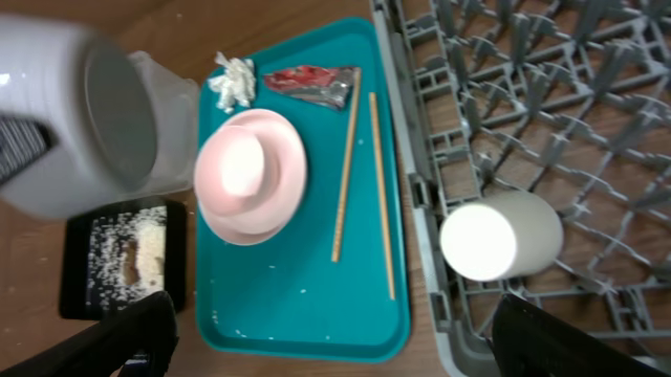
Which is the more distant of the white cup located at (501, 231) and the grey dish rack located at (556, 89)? the grey dish rack
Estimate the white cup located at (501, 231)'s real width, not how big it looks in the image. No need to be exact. 6 cm
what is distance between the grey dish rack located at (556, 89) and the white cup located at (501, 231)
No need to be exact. 19 cm
